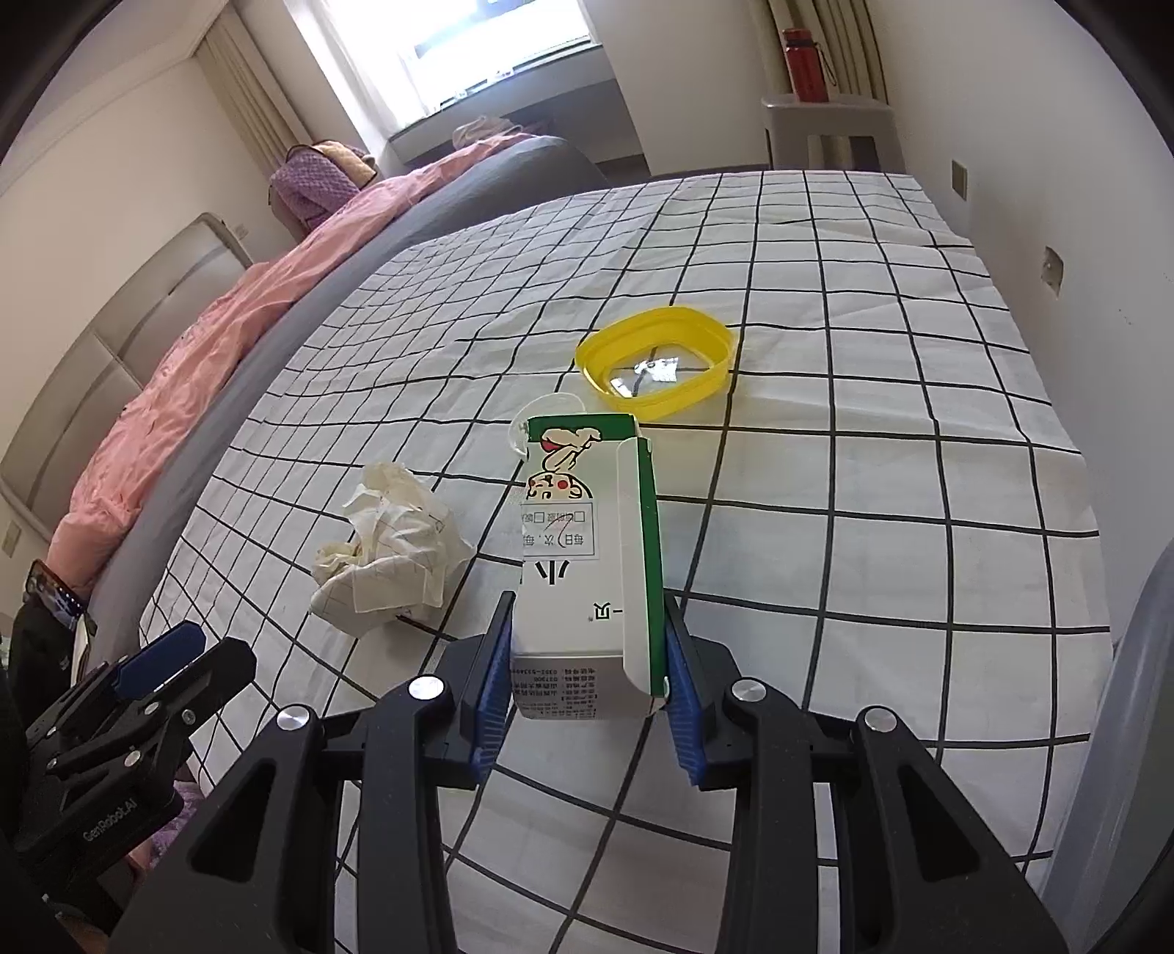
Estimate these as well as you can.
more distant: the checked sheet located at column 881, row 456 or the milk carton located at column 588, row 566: the checked sheet
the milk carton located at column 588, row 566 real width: 3.5 cm
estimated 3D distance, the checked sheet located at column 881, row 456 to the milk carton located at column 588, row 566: 12.6 cm
